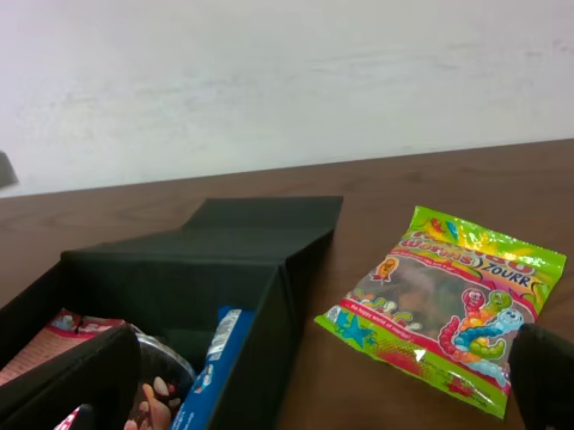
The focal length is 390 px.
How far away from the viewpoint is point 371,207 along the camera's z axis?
0.474 meters

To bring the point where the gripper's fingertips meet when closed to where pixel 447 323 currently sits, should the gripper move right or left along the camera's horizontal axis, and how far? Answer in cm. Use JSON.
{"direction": "right", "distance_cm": 10.8}

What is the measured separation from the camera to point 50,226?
585 millimetres

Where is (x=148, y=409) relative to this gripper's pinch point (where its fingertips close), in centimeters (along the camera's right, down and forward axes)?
(-8.7, 7.8, 13.7)

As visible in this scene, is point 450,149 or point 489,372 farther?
point 450,149

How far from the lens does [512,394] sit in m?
0.233

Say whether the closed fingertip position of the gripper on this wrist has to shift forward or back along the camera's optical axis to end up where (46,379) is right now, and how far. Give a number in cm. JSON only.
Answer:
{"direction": "back", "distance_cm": 2.6}

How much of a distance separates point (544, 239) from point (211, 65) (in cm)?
47.8

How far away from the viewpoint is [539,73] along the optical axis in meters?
0.507

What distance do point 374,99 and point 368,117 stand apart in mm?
28

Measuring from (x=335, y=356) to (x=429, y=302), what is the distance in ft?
0.272

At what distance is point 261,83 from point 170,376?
435 mm

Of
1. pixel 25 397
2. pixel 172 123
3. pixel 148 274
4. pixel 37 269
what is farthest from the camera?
pixel 172 123

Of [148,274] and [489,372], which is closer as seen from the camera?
[489,372]

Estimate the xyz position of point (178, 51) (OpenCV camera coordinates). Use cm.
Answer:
(-15.2, -23.1, 56.1)

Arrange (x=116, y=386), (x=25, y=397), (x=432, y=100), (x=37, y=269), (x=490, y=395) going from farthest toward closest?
(x=432, y=100) → (x=37, y=269) → (x=490, y=395) → (x=116, y=386) → (x=25, y=397)

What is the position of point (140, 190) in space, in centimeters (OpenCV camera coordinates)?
(-23.3, -4.0, 64.4)

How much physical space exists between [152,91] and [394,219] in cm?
40.5

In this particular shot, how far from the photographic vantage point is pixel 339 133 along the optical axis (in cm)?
58.8

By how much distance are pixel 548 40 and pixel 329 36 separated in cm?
29.4

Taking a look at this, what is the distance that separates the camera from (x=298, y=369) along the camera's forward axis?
290 mm

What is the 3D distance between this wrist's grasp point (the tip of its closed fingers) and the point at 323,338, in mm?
227

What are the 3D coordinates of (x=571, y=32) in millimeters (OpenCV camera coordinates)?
(377, -242, 478)

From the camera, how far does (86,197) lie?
0.657m

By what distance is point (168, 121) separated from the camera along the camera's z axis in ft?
2.017

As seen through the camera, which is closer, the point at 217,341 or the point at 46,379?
the point at 46,379

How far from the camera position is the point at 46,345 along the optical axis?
295mm
